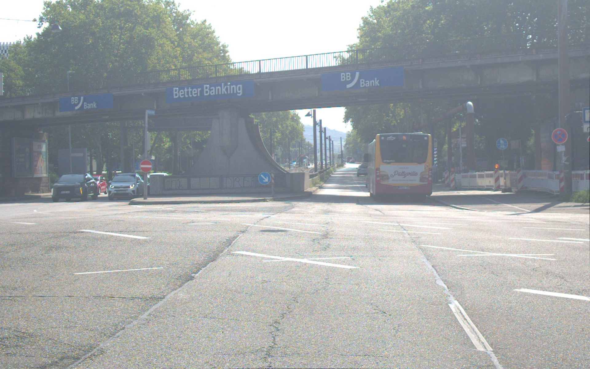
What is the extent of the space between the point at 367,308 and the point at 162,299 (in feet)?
7.63

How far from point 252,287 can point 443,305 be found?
8.06ft

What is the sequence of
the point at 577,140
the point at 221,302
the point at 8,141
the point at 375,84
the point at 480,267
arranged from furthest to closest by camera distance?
1. the point at 8,141
2. the point at 375,84
3. the point at 577,140
4. the point at 480,267
5. the point at 221,302

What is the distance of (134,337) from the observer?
930 cm

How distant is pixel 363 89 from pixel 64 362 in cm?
4715

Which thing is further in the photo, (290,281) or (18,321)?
(290,281)

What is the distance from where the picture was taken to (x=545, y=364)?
26.3ft

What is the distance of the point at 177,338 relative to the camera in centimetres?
923

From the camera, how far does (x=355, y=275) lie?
13775 millimetres

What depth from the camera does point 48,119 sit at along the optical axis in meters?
73.3

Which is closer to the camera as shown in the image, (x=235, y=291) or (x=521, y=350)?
(x=521, y=350)

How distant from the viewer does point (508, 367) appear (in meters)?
7.88

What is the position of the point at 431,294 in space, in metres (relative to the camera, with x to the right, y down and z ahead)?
(1.59, 1.29, 12.05)

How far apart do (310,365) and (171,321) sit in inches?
98.4

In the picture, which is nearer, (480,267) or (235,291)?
(235,291)

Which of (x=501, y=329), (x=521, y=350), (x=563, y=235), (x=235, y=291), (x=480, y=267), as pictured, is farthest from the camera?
(x=563, y=235)

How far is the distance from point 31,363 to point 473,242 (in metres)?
11.6

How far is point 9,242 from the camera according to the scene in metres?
18.9

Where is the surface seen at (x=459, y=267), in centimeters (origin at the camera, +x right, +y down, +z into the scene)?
(233, 120, 1477)

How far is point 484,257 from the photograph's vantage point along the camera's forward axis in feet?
53.4

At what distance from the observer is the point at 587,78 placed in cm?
4708

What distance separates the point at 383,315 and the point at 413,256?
5.86m

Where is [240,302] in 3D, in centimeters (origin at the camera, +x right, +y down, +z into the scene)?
(-57, 130, 1140)
